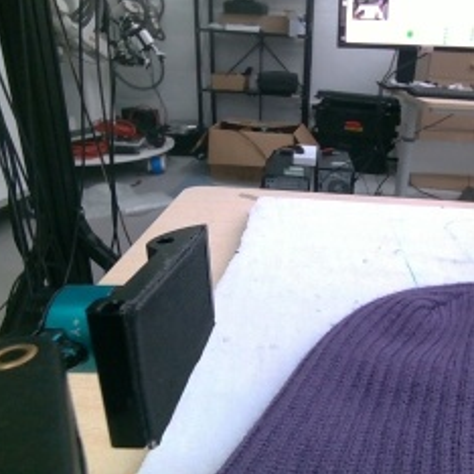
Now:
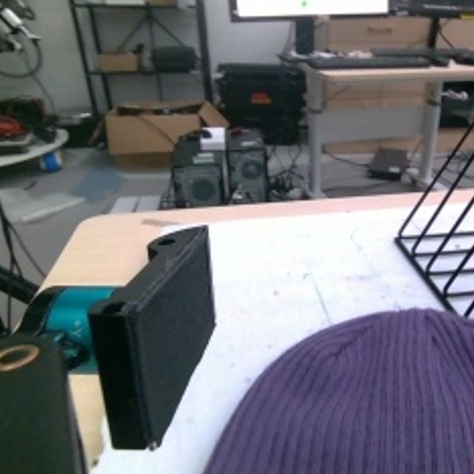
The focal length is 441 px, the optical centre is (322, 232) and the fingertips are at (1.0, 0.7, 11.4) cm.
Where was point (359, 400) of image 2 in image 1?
[453, 348]
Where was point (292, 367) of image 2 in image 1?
[382, 312]
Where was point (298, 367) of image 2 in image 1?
[388, 312]
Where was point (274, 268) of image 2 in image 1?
[364, 241]
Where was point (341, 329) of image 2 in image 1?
[433, 289]
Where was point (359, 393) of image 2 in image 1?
[453, 343]
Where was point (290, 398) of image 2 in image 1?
[378, 337]
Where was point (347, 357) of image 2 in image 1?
[440, 313]
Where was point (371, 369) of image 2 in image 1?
[467, 325]
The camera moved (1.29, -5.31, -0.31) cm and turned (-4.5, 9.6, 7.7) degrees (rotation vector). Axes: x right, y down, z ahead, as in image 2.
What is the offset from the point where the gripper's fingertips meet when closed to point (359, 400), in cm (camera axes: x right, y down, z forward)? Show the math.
Same point in image 1: (453, 348)
Lens distortion: small
With the camera's turn undone = (453, 348) rotated by (4.5, -9.6, -7.7) degrees = (386, 295)
Disparity in y = 295 - 400 = -105 px
Pixels from centre = 295 - 232 = 63 px
Depth = (focal length * move down - pixels from centre * move ahead) / disparity = (441 * (-5.31) - 63 * (-0.31)) / (-105) = (-2341.71 - (-19.53)) / (-105) = -2322.18 / (-105) = 22.1 cm
Right of the camera = (x - centre x) * depth / focal length = (359 - 322) * 22.1 / 441 = 1.9 cm
Down from the camera = (y - centre y) * depth / focal length = (400 - 232) * 22.1 / 441 = 8.4 cm
Offset = (right, down, depth) - fingertips = (1.9, 8.4, 22.1) - (1.0, 0.7, 11.4) = (0.9, 7.7, 10.7) cm
Would the fingertips close on that exact spot? no
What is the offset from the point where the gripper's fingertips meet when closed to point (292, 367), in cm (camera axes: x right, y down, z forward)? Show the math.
Same point in image 1: (382, 312)
Lens distortion: small
With the camera's turn undone = (382, 312) rotated by (4.5, -9.6, -7.7) degrees = (315, 272)
Disparity in y = 272 - 367 = -95 px
Pixels from centre = 272 - 232 = 40 px
Depth = (focal length * move down - pixels from centre * move ahead) / disparity = (441 * (-5.31) - 40 * (-0.31)) / (-95) = (-2341.71 - (-12.4)) / (-95) = -2329.31 / (-95) = 24.5 cm
Right of the camera = (x - centre x) * depth / focal length = (292 - 322) * 24.5 / 441 = -1.7 cm
Down from the camera = (y - centre y) * depth / focal length = (367 - 232) * 24.5 / 441 = 7.5 cm
Offset = (right, down, depth) - fingertips = (-1.7, 7.5, 24.5) - (1.0, 0.7, 11.4) = (-2.7, 6.8, 13.1) cm
Would the fingertips close on that exact spot? no
